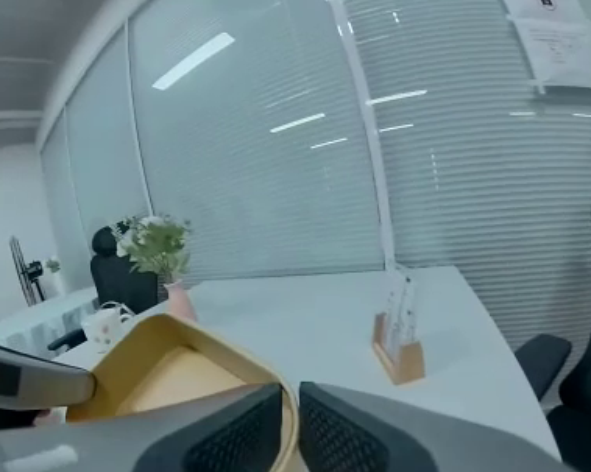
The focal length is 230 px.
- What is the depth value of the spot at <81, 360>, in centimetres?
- The depth is 41.6 centimetres.
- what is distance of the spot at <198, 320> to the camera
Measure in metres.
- Close to 0.593 metres.
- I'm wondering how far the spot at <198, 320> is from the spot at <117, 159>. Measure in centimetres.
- Roughly 123.0 centimetres in a straight line.
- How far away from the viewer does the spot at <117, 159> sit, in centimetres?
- It's about 120.3 centimetres away.
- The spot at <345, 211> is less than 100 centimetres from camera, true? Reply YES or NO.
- YES
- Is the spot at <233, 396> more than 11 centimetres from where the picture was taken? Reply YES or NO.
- NO
